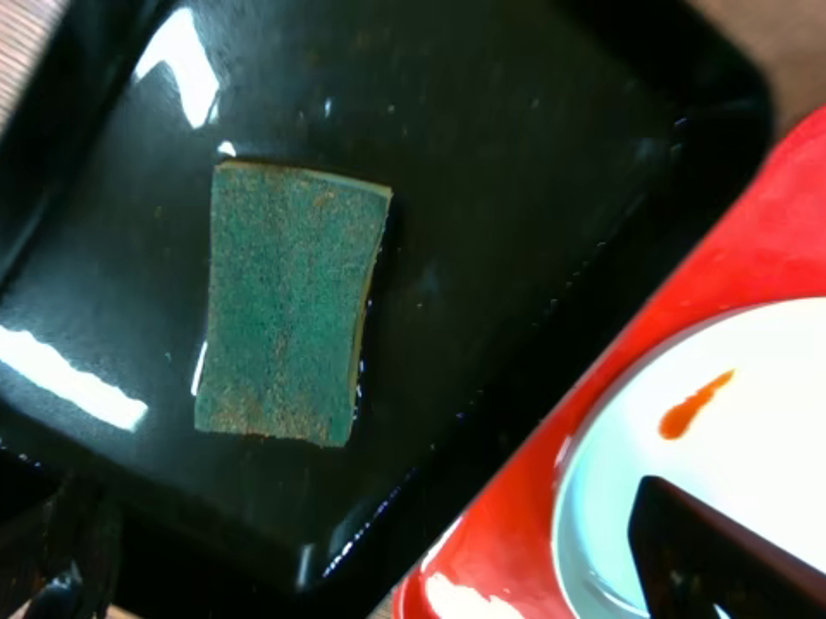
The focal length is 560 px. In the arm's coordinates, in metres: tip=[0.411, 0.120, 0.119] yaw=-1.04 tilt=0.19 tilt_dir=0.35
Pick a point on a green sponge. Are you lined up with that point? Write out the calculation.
Green sponge: pixel (295, 217)
Going straight down, the gripper lands at: (364, 333)
Error right in the picture ≈ -0.022 m
Error up in the picture ≈ 0.039 m
Picture right, in the arm's axes = (cos(yaw), sin(yaw)) = (cos(-1.04), sin(-1.04)) = (0.506, -0.862)
Picture up, in the arm's axes = (-sin(yaw), cos(yaw)) = (0.862, 0.506)
Move = error right * picture right + error up * picture up = -0.022 * (0.506, -0.862) + 0.039 * (0.862, 0.506) = (0.022, 0.039) m
Goal = tip + move = (0.411, 0.120) + (0.022, 0.039) = (0.433, 0.159) m
Length of the move = sqrt(0.022^2 + 0.039^2) = 0.045 m
Lined up (within 0.02 m)? 0.045 >= 0.02, so no
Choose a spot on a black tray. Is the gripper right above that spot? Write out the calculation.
Black tray: pixel (554, 122)
Going straight down, the gripper lands at: (364, 333)
Error right in the picture ≈ 0.067 m
Error up in the picture ≈ 0.070 m
Picture right, in the arm's axes = (cos(yaw), sin(yaw)) = (cos(-1.04), sin(-1.04)) = (0.506, -0.862)
Picture up, in the arm's axes = (-sin(yaw), cos(yaw)) = (0.862, 0.506)
Move = error right * picture right + error up * picture up = 0.067 * (0.506, -0.862) + 0.070 * (0.862, 0.506) = (0.094, -0.022) m
Goal = tip + move = (0.411, 0.120) + (0.094, -0.022) = (0.505, 0.098) m
Length of the move = sqrt(0.094^2 + (-0.022)^2) = 0.097 m
Lined up (within 0.02 m)? 0.097 >= 0.02, so no
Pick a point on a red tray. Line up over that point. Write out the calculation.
Red tray: pixel (818, 234)
Going straight down, the gripper lands at: (364, 333)
Error right in the picture ≈ 0.176 m
Error up in the picture ≈ 0.031 m
Picture right, in the arm's axes = (cos(yaw), sin(yaw)) = (cos(-1.04), sin(-1.04)) = (0.506, -0.862)
Picture up, in the arm's axes = (-sin(yaw), cos(yaw)) = (0.862, 0.506)
Move = error right * picture right + error up * picture up = 0.176 * (0.506, -0.862) + 0.031 * (0.862, 0.506) = (0.116, -0.136) m
Goal = tip + move = (0.411, 0.120) + (0.116, -0.136) = (0.527, -0.016) m
Length of the move = sqrt(0.116^2 + (-0.136)^2) = 0.179 m
Lined up already (within 0.02 m)? 0.179 >= 0.02, so no
